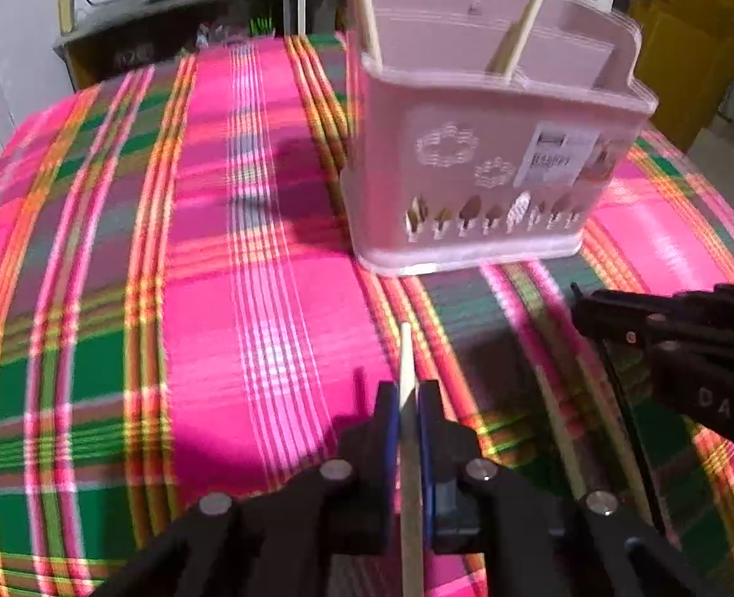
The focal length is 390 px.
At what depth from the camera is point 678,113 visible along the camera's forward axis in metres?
1.246

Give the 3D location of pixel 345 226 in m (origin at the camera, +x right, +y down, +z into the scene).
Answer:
(-0.013, -0.042, 0.225)

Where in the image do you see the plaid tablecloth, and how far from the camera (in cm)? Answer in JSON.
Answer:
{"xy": [207, 300], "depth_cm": 19.2}

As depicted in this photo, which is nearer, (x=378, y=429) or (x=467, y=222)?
(x=378, y=429)

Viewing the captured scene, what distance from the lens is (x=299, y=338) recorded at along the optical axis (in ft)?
0.598

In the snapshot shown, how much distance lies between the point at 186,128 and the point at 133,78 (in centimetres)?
19.4

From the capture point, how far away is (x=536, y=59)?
0.155 m

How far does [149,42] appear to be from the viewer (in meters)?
0.881

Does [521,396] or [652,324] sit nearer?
[652,324]

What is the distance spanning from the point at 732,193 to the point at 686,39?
4.140ft

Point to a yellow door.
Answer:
(709,7)

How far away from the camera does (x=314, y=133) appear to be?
27.9 cm

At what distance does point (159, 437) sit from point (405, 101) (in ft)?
0.564

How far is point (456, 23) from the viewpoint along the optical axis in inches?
5.44

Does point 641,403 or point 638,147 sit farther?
point 638,147

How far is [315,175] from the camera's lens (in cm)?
25.0

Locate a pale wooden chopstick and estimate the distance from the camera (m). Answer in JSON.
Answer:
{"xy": [411, 523], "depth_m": 0.106}

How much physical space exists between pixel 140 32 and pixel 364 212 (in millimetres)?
1245

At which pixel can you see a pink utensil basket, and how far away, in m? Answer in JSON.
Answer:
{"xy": [493, 160], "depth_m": 0.157}

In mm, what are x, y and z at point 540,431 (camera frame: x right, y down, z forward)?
(78, 61, 159)

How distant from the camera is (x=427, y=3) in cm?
16.4
